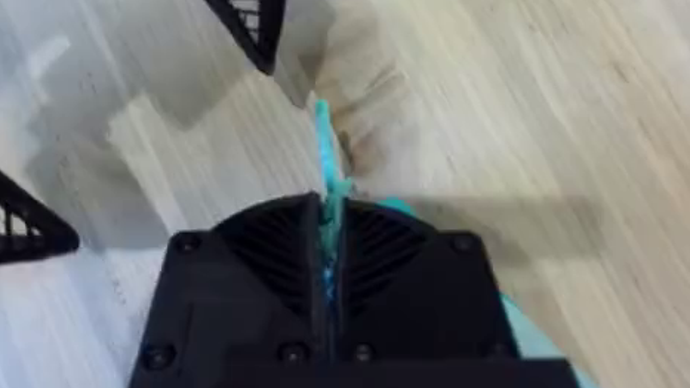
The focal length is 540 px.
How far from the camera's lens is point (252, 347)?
0.440 feet

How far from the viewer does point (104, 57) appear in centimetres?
28.9

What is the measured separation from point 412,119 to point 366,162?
33mm

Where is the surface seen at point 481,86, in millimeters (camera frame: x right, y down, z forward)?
(71, -56, 284)

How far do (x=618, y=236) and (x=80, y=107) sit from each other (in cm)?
29.0

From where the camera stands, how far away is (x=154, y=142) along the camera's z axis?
0.287m

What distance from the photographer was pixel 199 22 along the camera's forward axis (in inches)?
11.36

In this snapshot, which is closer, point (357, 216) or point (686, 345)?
point (357, 216)

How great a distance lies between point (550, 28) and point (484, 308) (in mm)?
195

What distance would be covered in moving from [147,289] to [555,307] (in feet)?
0.686

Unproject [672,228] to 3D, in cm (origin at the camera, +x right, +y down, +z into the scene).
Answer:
(16.3, 1.7, 27.9)

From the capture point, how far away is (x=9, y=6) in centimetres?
29.2

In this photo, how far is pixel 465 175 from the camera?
282 millimetres

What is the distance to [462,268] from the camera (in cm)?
15.6

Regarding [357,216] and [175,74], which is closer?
[357,216]

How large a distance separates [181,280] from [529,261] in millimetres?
190

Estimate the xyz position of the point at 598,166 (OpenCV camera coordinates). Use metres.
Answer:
(0.129, -0.014, 0.281)

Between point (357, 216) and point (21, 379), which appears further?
point (21, 379)

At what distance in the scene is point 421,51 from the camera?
28.6 centimetres

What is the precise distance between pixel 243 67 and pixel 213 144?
0.146 ft

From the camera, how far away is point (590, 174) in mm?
281
